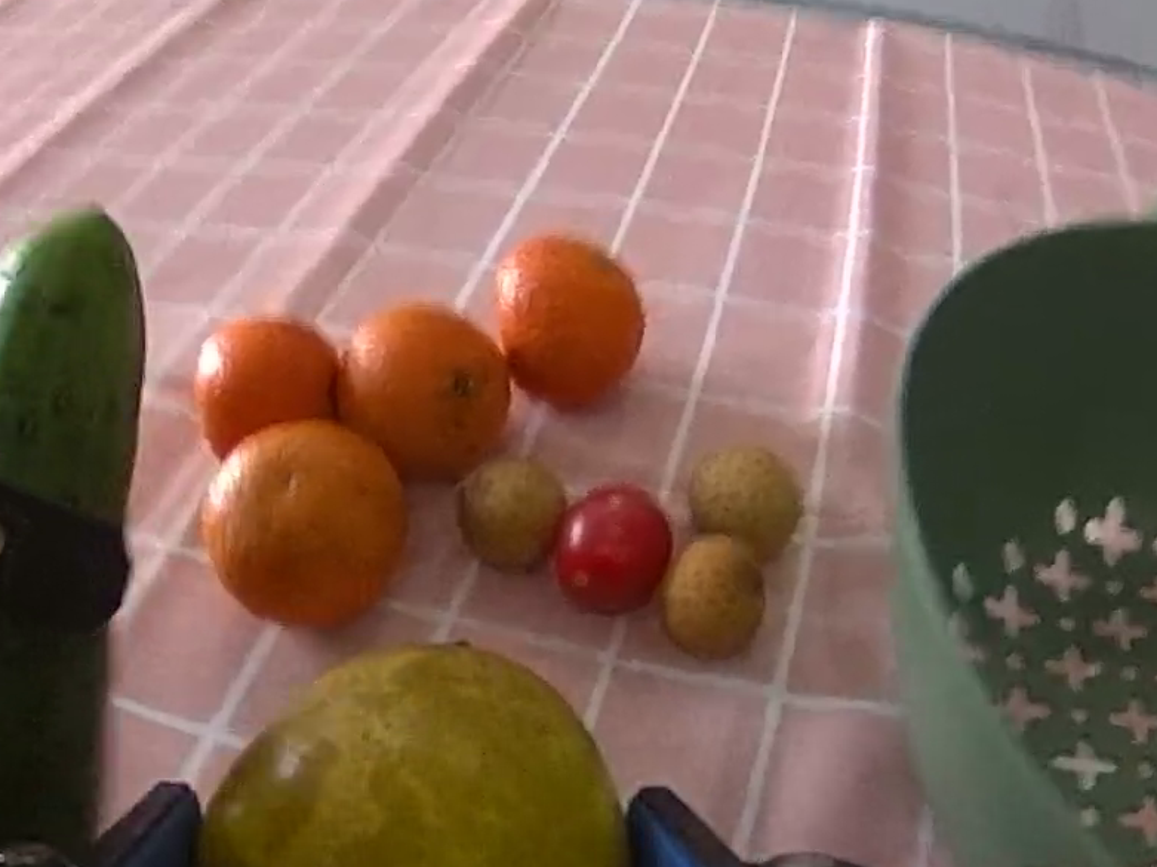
With a horizontal ruler's zero at the left edge of the photo, which has the smaller reading, the orange located at (x=302, y=517) or the green cucumber located at (x=48, y=363)?
the green cucumber
Is the strip of image to the left of the orange located at (x=302, y=517) narrower than the strip to its right?
yes
In a depth map coloured red for near and blue for far, would the green cucumber located at (x=48, y=363) be redder than the orange located at (x=302, y=517)?
yes
To correct an aim that landed on the green cucumber located at (x=48, y=363) when the small brown fruit located at (x=714, y=598) was the target, which way in the image should it move, left or right?
right
